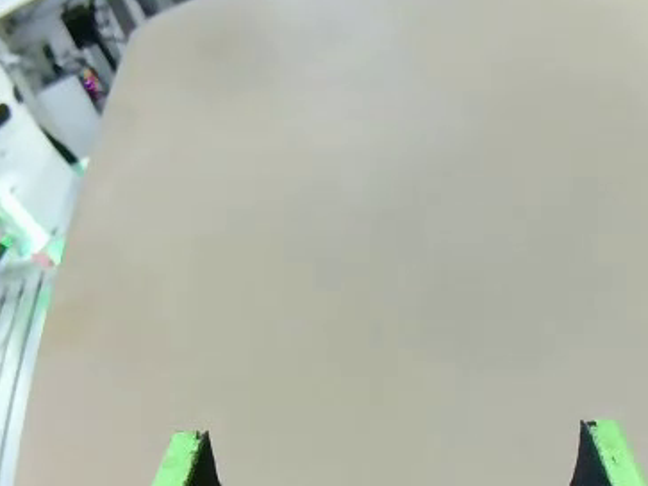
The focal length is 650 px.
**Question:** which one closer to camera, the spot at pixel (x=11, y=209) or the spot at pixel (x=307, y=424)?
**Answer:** spot at pixel (x=307, y=424)

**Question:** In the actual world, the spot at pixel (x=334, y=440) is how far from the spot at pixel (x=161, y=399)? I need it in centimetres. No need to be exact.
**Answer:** 11

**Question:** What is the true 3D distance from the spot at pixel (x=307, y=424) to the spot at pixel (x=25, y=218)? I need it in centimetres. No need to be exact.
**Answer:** 57

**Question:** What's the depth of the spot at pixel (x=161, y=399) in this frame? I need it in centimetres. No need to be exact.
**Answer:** 34

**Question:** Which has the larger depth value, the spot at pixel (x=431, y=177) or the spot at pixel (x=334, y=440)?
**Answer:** spot at pixel (x=431, y=177)

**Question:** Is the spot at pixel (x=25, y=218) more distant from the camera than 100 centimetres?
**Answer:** no

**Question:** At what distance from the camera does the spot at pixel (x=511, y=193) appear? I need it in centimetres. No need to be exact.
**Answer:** 37

